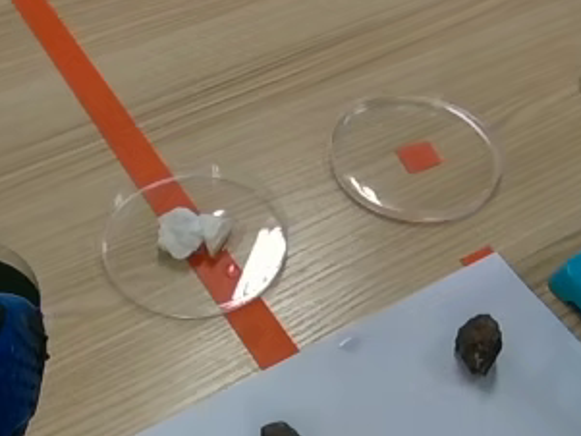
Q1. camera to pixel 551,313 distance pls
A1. Around 0.351 m

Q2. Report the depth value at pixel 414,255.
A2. Around 0.372 m

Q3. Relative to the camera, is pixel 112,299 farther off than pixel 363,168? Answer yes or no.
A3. No

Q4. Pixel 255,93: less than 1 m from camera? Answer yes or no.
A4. Yes

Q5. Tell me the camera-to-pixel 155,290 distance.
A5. Around 0.351 m

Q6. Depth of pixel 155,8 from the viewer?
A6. Around 0.493 m

